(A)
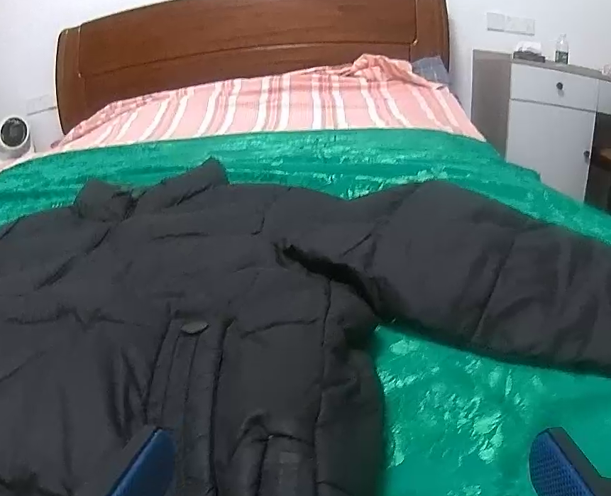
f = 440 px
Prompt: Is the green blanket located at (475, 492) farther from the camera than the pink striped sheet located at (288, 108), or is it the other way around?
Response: the pink striped sheet

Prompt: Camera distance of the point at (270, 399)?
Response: about 15.4 cm

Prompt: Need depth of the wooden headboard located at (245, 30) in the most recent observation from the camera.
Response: about 174.9 cm

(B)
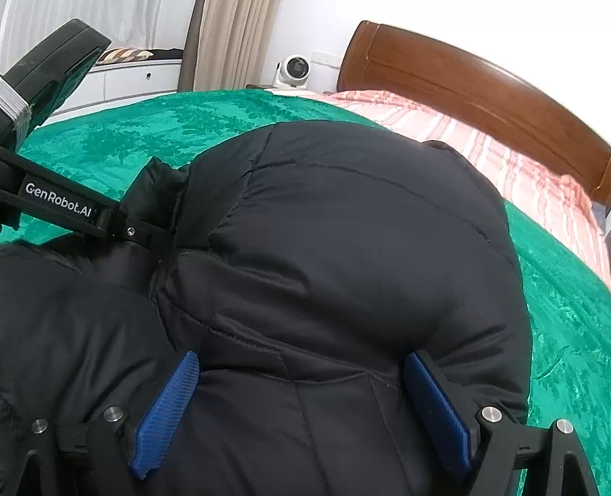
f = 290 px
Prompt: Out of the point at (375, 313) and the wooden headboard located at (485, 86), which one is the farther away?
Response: the wooden headboard located at (485, 86)

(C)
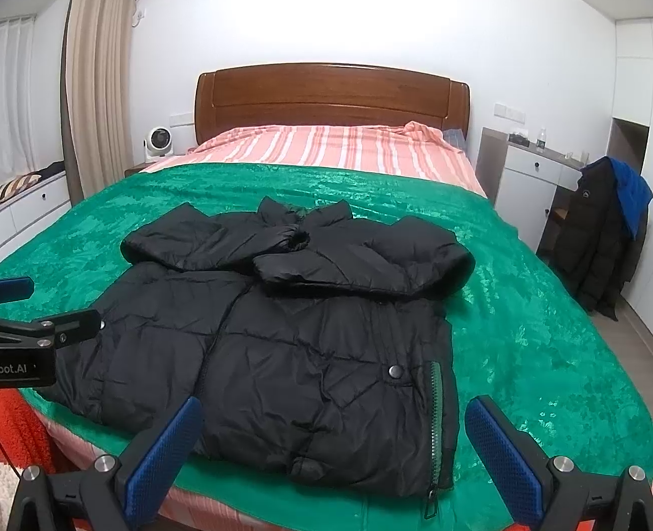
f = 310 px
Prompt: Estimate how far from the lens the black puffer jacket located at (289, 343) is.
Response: about 29.6 cm

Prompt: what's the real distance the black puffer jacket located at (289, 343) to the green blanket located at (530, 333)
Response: about 35.4 cm

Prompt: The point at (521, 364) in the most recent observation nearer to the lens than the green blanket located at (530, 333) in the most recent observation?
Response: yep

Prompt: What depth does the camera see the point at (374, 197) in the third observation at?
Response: about 92.6 cm

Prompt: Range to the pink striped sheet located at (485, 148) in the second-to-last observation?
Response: about 120.5 cm

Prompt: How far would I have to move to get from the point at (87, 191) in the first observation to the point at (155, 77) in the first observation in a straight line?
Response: about 155.3 cm

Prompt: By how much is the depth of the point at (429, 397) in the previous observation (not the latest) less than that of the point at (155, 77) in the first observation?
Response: 174.3 cm

